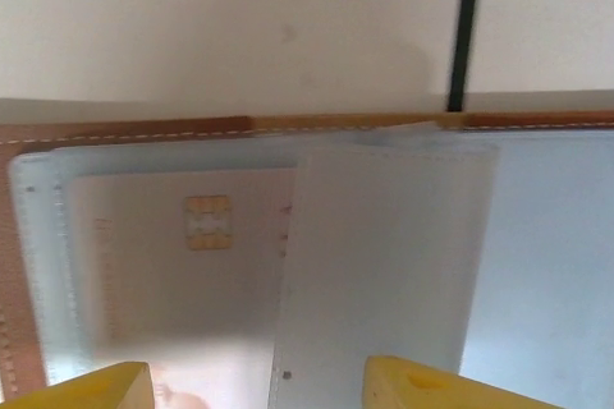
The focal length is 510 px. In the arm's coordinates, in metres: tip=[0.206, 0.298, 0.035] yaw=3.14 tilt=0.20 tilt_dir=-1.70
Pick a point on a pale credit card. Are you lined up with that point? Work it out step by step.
Pale credit card: pixel (183, 274)
Spot straight below the gripper: (255, 351)
Offset right in the picture ≈ -0.014 m
Offset up in the picture ≈ 0.017 m
Picture right, in the arm's axes = (cos(yaw), sin(yaw)) = (cos(3.14), sin(3.14)) = (-1.000, 0.002)
Picture up, in the arm's axes = (-sin(yaw), cos(yaw)) = (-0.002, -1.000)
Move = offset right × picture right + offset up × picture up = -0.014 × (-1.000, 0.002) + 0.017 × (-0.002, -1.000) = (0.014, -0.017) m
Goal = tip + move = (0.206, 0.298) + (0.014, -0.017) = (0.220, 0.281) m
Distance to move = √(0.014² + (-0.017)²) = 0.022 m
Lined up (within 0.02 m)? 0.022 ≥ 0.02, so no
